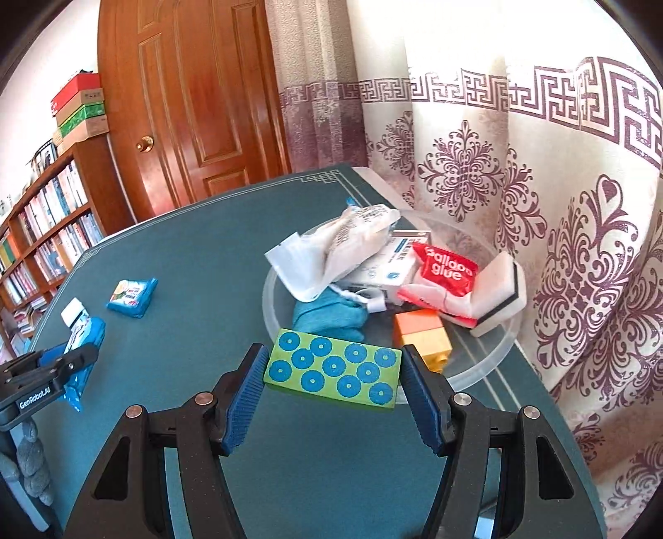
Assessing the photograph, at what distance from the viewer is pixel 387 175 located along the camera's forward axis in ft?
1.59

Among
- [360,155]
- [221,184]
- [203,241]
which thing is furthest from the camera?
[221,184]

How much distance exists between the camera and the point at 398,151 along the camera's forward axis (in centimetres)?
44.6

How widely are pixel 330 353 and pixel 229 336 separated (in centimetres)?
14.9

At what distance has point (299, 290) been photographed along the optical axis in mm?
188

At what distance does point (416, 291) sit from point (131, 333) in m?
0.32

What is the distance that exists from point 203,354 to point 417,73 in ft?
1.25

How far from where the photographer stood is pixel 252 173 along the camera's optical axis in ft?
3.14

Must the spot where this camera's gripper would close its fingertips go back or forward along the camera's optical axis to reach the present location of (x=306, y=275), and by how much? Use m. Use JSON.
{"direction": "forward", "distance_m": 0.056}

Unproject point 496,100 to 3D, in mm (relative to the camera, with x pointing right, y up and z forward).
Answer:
(204, 224, 207)

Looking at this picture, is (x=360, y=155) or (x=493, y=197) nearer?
(x=493, y=197)

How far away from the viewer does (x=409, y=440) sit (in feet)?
0.45

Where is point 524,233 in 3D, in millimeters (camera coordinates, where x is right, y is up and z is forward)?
(182, 45, 188)

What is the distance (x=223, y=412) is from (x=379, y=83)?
1.700 ft

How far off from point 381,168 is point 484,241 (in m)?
0.33

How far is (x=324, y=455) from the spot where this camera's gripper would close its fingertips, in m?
0.08

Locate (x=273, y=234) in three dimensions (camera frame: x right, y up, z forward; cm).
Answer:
(-8.3, 6.5, 35.0)

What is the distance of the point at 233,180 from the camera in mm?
955

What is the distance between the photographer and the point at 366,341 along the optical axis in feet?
0.67

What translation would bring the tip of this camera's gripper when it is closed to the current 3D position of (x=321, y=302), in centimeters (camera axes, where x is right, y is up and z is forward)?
(-0.9, 2.1, 5.5)

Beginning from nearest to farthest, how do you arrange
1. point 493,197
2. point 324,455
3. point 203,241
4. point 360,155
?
point 324,455
point 493,197
point 203,241
point 360,155

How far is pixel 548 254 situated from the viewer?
0.15 m

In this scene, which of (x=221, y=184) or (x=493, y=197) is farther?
(x=221, y=184)

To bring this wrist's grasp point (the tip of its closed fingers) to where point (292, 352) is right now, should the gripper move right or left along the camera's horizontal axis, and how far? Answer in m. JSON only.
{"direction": "left", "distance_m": 0.019}

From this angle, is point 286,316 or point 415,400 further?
point 286,316

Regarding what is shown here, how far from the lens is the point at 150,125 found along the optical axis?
698 millimetres

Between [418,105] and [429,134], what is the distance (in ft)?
0.13
